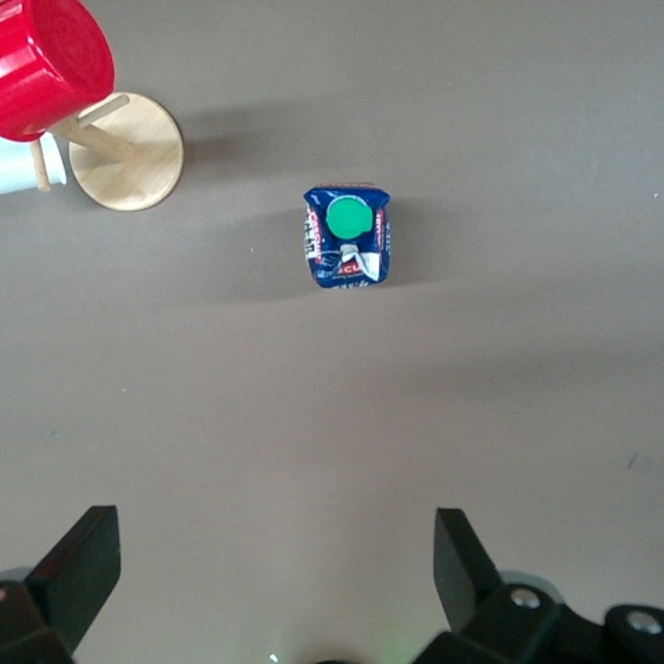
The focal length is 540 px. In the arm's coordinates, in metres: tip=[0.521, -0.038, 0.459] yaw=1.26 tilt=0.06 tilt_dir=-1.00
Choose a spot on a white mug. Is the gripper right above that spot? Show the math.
White mug: pixel (2, 158)
Spot straight below the gripper: (317, 336)
Offset right in the image ≈ -0.241 m
Offset up in the image ≈ 0.171 m
Image right, in the arm's axes = (cos(yaw), sin(yaw)) = (cos(1.26), sin(1.26)) = (0.306, 0.952)
Image up, in the arm's axes = (-sin(yaw), cos(yaw)) = (-0.952, 0.306)
Move = offset right × image right + offset up × image up = -0.241 × (0.306, 0.952) + 0.171 × (-0.952, 0.306) = (-0.237, -0.177) m
New position = tip + move = (0.521, -0.038) + (-0.237, -0.177) = (0.284, -0.215) m
Distance to move = √((-0.237)² + (-0.177)²) = 0.296 m
Lined up (within 0.02 m)? 0.296 ≥ 0.02, so no
